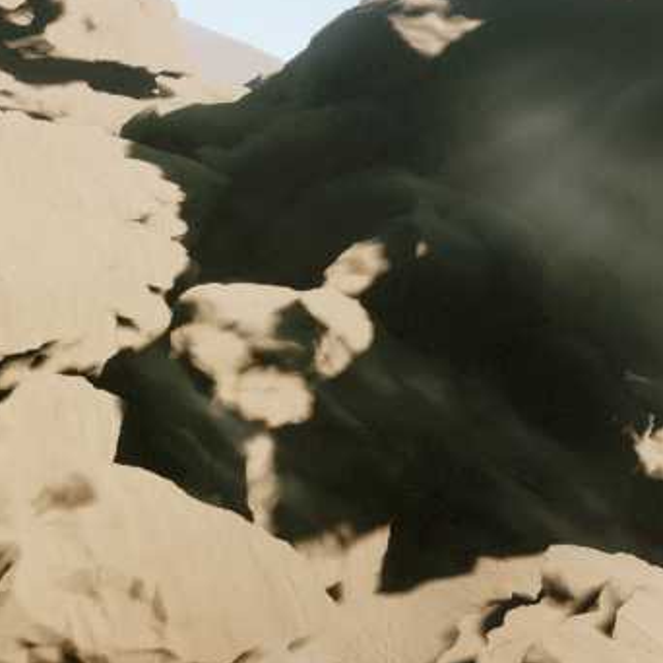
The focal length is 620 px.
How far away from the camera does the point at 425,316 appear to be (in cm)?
3341

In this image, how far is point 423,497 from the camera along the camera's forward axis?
31.7 meters

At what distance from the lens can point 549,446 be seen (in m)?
33.7

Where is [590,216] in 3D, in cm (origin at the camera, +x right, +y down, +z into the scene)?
(1657, -742, 3751)

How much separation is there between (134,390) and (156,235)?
9000mm

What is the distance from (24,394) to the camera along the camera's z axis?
87.1ft

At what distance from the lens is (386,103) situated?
148ft

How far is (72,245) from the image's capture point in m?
32.0

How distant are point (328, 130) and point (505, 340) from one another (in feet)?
64.0

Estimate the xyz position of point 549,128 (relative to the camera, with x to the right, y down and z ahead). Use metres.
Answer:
(14.63, -13.58, 38.69)

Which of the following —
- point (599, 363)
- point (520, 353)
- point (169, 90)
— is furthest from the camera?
point (169, 90)

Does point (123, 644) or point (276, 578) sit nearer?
point (123, 644)

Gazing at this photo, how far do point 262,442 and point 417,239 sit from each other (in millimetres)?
13880

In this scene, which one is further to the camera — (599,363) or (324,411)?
(599,363)

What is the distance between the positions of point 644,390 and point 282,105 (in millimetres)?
36894

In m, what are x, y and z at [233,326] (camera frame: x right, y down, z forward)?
(-4.37, -0.46, 29.46)

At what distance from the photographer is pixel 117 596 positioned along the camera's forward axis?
74.8ft

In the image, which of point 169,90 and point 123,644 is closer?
point 123,644

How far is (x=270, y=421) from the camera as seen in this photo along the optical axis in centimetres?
2750

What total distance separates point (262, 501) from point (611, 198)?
27.4 m

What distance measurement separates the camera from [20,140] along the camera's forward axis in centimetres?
3944

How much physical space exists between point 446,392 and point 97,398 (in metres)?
16.1

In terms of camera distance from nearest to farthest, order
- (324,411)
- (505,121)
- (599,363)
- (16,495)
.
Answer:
(16,495) → (324,411) → (599,363) → (505,121)
